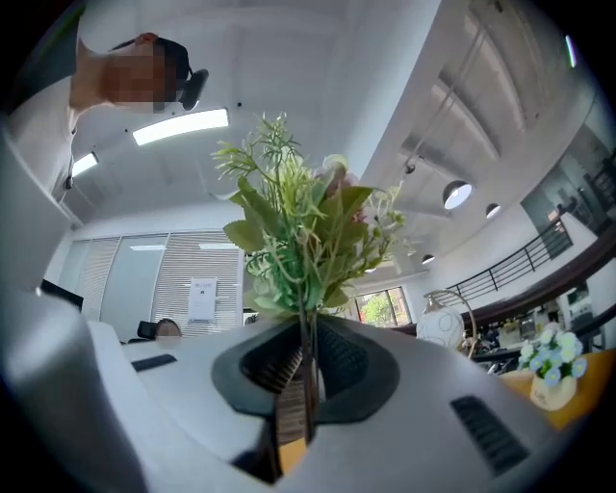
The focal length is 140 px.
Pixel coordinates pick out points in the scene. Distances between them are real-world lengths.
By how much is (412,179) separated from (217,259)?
13.620 feet

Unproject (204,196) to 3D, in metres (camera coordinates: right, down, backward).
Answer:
(-1.695, -0.805, -1.992)

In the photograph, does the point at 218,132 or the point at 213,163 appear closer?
the point at 218,132

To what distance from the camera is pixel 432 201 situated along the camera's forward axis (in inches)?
137.09

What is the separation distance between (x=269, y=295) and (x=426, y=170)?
415.9cm

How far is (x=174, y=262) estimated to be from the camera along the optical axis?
1.411 m

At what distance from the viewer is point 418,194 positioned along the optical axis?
3258mm

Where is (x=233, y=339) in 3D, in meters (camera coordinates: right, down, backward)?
(-0.039, 0.048, -0.062)

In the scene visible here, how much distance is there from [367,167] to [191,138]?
203.3 centimetres

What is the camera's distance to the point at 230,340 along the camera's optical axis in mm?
61

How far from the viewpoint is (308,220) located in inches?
4.04

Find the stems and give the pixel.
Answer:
(306, 371)

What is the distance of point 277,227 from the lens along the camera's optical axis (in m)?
0.105

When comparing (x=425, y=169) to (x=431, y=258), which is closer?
(x=425, y=169)

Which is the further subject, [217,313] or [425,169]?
[425,169]

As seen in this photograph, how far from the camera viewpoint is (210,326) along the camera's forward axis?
1179 millimetres

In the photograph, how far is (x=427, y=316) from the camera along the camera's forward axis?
272 mm

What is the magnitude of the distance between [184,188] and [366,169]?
251.2cm

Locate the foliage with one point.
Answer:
(302, 241)
